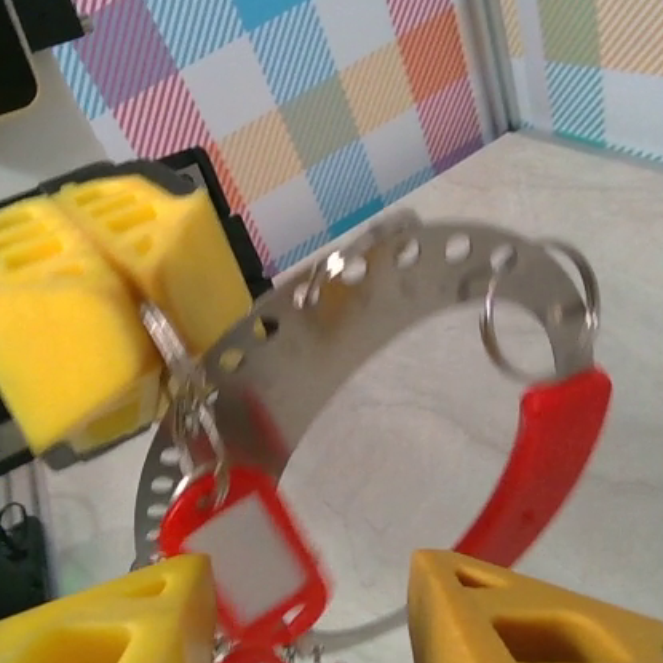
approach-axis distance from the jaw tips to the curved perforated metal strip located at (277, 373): 3 cm.
